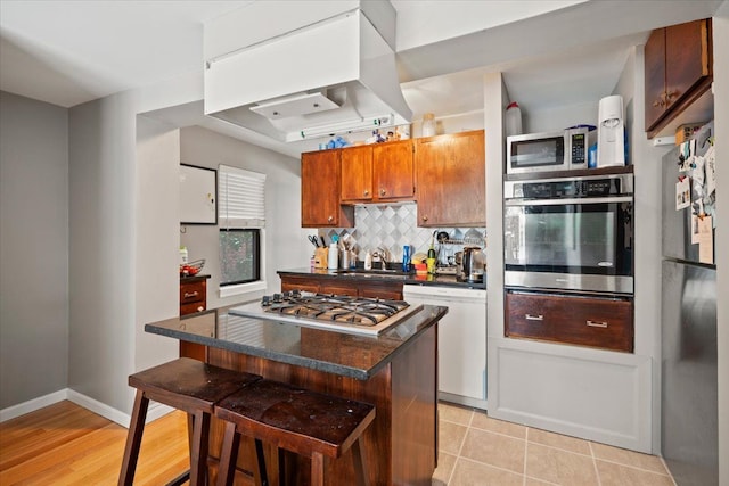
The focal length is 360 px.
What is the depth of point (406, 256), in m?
3.510
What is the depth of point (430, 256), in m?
3.324
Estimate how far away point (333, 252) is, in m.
3.725
